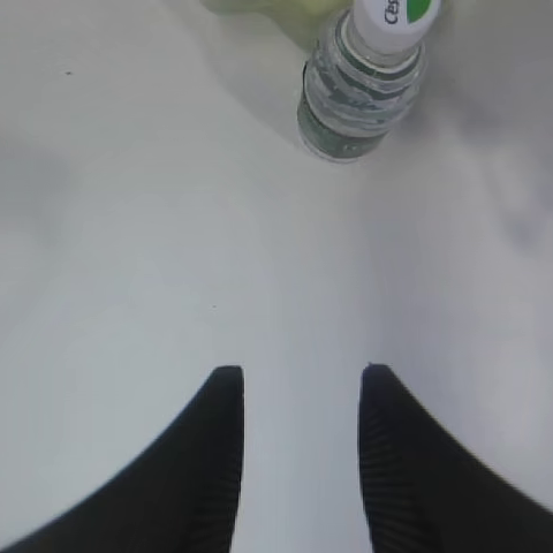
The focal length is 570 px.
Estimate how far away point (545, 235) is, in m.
0.398
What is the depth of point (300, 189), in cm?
39.2
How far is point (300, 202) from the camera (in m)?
0.392
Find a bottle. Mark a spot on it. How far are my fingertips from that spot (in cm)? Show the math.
Where the fingertips would meet: pixel (304, 425), depth ≈ 12.0 cm
Bottle: pixel (364, 69), depth ≈ 25.4 cm
Forward = object depth - fingertip depth = 25.4 - 12.0 = 13.4 cm
Right of the fingertips ≈ 3.0 cm
Down from the fingertips ≈ -11.9 cm
Distance = √(forward² + right² + down²) = √(13.4² + 3.0² + (-11.9)²) = 18.2 cm
